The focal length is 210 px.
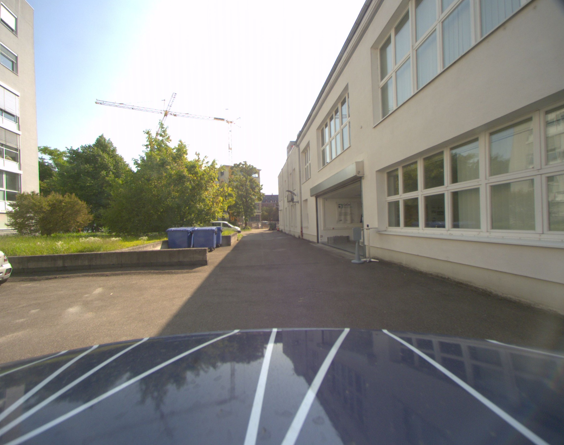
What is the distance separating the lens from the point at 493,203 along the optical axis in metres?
4.24

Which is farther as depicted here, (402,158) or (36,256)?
(36,256)

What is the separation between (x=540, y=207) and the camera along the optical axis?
11.5ft

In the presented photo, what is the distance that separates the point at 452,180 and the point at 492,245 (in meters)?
1.64

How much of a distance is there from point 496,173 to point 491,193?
0.57 metres

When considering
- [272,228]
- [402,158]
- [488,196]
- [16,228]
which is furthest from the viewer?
[272,228]

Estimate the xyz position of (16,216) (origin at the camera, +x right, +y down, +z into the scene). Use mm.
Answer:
(-16274, -359, 12536)

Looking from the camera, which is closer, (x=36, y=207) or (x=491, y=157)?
(x=491, y=157)

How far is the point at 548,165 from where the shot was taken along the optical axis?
359 centimetres

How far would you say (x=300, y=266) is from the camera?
7754 mm

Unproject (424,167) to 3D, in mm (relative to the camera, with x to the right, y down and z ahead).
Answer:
(3814, -1464, 5857)

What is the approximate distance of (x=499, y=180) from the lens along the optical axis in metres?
4.34

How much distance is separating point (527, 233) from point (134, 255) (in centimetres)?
977

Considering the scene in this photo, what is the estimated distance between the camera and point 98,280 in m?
6.06

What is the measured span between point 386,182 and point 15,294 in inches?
434

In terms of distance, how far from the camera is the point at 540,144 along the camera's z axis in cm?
346

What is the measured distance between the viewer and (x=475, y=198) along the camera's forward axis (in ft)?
15.9

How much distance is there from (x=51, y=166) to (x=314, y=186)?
4333 cm

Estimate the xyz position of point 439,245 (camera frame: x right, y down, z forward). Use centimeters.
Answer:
(352, 52, 491)

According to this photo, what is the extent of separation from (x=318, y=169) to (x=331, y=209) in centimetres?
282

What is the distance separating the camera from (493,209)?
4.46 meters

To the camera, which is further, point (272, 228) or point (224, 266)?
point (272, 228)

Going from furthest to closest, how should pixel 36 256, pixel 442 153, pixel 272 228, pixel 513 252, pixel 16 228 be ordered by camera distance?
pixel 272 228
pixel 16 228
pixel 36 256
pixel 442 153
pixel 513 252
